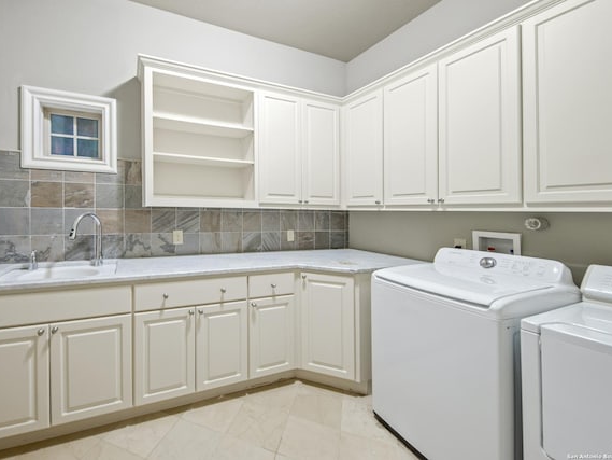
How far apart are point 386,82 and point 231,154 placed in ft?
4.40

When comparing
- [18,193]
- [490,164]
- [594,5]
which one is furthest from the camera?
[18,193]

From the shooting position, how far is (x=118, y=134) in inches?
93.7

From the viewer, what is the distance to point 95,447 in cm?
171

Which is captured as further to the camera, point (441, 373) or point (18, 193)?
point (18, 193)

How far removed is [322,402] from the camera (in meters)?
2.10

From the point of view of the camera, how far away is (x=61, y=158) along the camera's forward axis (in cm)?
223

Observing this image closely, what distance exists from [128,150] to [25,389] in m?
1.57

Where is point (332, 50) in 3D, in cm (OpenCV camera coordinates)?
(26, -169, 305)

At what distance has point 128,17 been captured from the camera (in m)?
2.39

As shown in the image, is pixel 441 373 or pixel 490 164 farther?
pixel 490 164

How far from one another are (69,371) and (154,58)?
1.92m

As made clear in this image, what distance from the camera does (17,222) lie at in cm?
212

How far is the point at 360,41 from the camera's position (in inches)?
113

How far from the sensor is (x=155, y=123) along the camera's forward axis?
2370 millimetres

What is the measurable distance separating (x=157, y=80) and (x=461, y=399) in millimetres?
2630

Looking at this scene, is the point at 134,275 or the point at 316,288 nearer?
the point at 134,275

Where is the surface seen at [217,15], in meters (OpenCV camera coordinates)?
(-0.68, -1.66, 2.53)

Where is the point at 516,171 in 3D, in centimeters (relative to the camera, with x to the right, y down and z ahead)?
(103, -28, 156)

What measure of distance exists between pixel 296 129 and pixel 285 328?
60.7 inches

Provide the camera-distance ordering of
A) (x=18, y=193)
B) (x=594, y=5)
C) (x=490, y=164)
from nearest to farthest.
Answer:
(x=594, y=5) < (x=490, y=164) < (x=18, y=193)

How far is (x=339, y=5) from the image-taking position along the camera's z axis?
2390 millimetres

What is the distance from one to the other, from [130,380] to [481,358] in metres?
1.81
